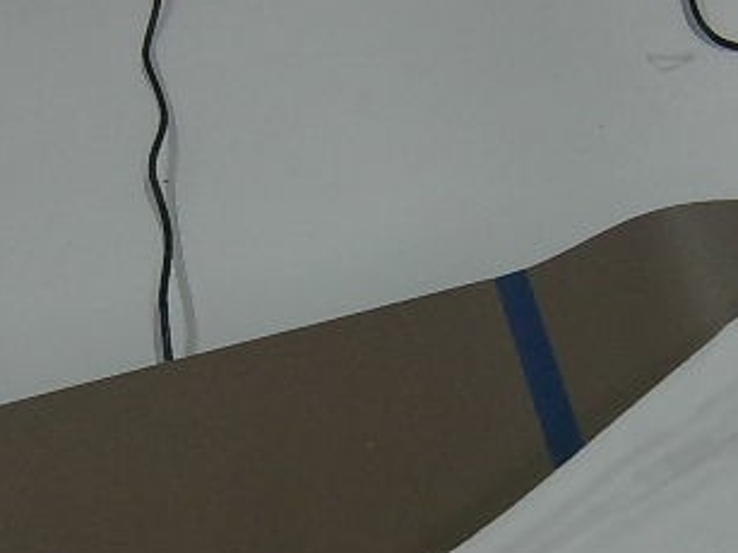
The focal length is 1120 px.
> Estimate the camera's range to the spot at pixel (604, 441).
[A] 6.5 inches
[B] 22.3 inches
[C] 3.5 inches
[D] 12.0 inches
[D]
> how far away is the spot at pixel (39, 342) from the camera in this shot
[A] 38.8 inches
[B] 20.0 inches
[B]
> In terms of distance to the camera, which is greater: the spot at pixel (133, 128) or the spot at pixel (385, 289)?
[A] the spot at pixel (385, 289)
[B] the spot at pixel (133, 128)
[B]
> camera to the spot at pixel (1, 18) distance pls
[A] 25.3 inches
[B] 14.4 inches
[A]
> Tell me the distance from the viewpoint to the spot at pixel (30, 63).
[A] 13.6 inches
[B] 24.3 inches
[B]
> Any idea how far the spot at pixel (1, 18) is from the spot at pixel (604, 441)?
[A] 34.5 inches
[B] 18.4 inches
[B]
